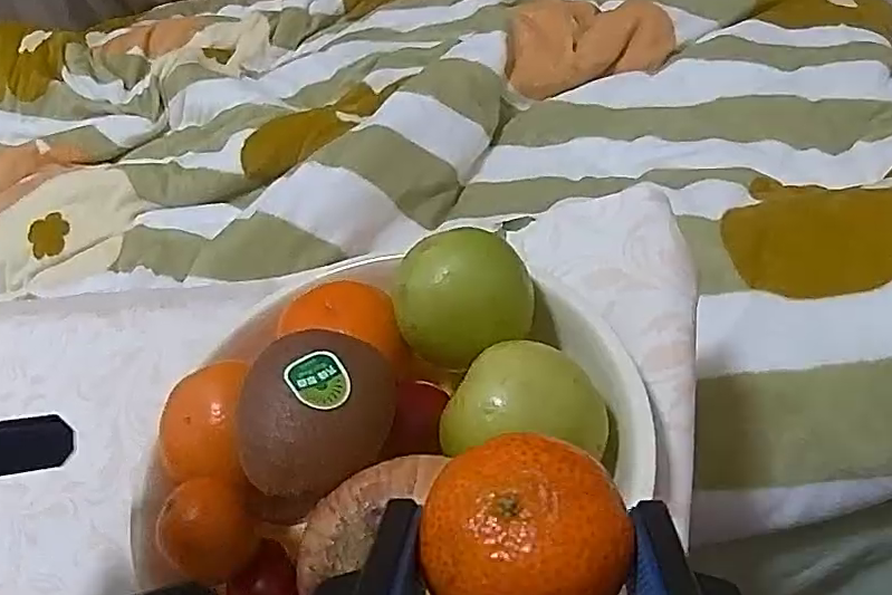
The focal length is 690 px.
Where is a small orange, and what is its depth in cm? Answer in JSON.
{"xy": [528, 537], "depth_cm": 10.0}
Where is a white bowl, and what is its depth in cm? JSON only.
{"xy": [584, 336], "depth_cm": 25.8}
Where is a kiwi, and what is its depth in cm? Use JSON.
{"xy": [317, 401], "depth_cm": 20.0}
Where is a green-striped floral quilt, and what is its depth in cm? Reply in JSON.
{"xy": [317, 114], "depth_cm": 74.2}
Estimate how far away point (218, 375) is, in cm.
24.1
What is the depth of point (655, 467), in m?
0.23
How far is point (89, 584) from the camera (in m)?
0.25
